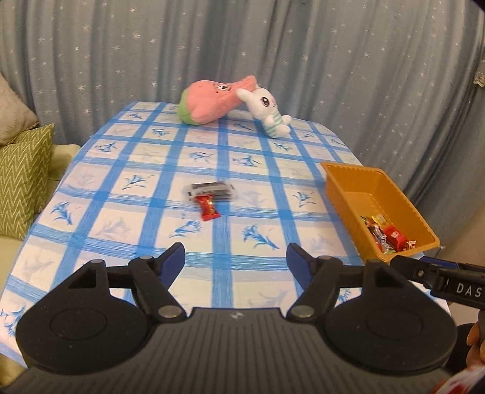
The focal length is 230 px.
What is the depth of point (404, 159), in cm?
101.1
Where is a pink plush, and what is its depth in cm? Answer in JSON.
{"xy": [206, 100], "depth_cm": 58.1}
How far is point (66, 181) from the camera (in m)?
0.372
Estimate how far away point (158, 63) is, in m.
0.713
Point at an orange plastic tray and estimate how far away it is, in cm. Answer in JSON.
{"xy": [357, 190], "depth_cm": 51.5}
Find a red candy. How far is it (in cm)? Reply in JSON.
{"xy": [209, 212], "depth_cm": 38.1}
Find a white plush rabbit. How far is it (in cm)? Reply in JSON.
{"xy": [260, 101], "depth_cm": 58.4}
